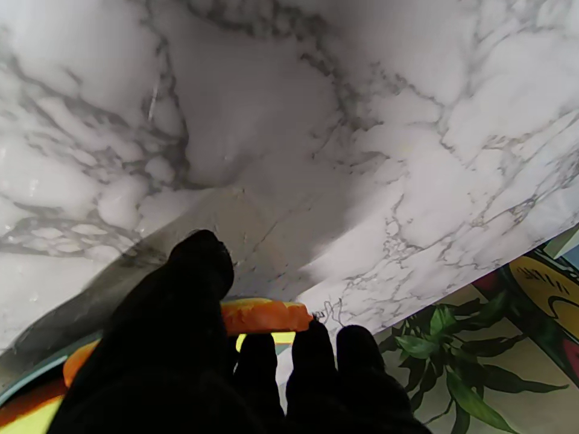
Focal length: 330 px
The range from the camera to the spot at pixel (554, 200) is 346 millimetres.
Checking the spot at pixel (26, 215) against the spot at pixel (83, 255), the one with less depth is the spot at pixel (26, 215).
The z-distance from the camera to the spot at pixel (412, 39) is 110 millimetres.
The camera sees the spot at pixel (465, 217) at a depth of 264 millimetres.
